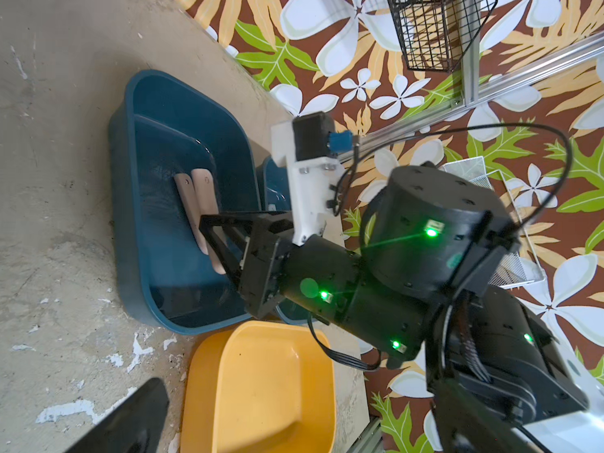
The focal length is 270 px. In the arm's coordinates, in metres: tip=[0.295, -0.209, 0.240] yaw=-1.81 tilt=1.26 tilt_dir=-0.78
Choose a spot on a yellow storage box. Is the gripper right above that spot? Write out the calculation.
Yellow storage box: pixel (257, 431)
Where the gripper would land: (40, 395)
Gap right in the image: about 0.245 m
Gap up in the image: about -0.039 m
Image right, in the arm's axes = (cos(yaw), sin(yaw)) = (cos(-1.81), sin(-1.81)) = (-0.237, -0.972)
Image up, in the arm's axes = (-sin(yaw), cos(yaw)) = (0.972, -0.237)
Move = gap right * image right + gap up * image up = 0.245 * (-0.237, -0.972) + (-0.039) * (0.972, -0.237) = (-0.096, -0.229) m
Goal = tip + move = (0.295, -0.209) + (-0.096, -0.229) = (0.199, -0.438) m
Length of the move = sqrt((-0.096)^2 + (-0.229)^2) = 0.248 m
Lined up (within 0.02 m)? 0.248 >= 0.02, so no
